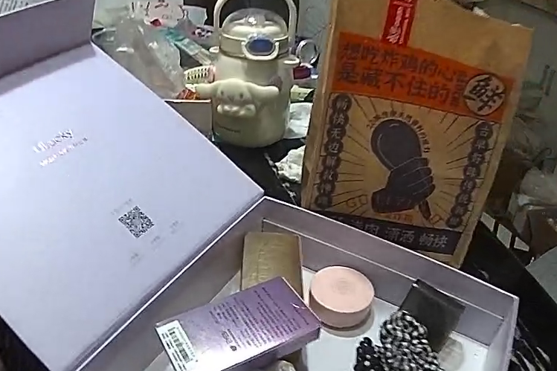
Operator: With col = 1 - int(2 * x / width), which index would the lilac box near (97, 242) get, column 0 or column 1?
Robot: Column 1
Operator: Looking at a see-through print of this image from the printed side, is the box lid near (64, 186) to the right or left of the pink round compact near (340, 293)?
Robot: Left
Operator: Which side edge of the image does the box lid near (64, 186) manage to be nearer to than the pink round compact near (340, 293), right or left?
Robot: Left
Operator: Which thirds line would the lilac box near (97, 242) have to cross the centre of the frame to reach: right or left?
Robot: Right
